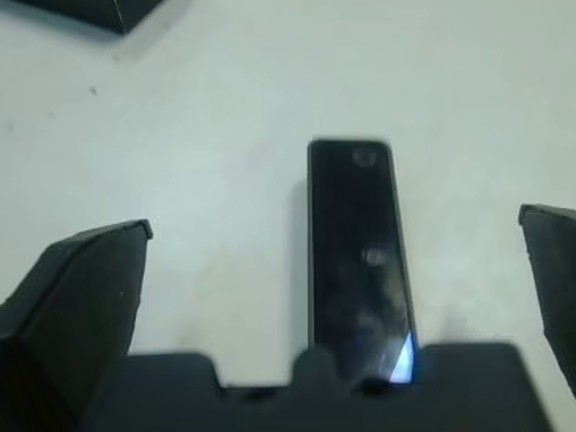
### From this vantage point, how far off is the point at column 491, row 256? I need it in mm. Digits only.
145

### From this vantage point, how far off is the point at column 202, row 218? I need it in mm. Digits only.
152

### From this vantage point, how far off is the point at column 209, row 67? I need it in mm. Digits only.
194

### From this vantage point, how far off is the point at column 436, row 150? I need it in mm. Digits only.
170

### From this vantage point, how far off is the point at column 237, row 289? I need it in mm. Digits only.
138

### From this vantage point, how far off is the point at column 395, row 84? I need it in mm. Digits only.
190

